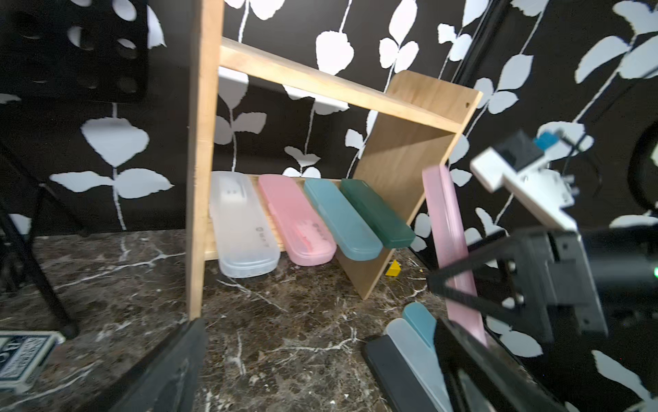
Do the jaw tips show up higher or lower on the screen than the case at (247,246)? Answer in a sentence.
In the shot, the jaw tips appear lower than the case at (247,246).
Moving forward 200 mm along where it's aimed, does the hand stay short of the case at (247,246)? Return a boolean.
false
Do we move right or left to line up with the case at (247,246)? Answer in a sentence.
The case at (247,246) lies to the gripper's left.
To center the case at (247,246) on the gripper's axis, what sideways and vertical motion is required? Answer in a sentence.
Go 95 mm to the left and 92 mm down.
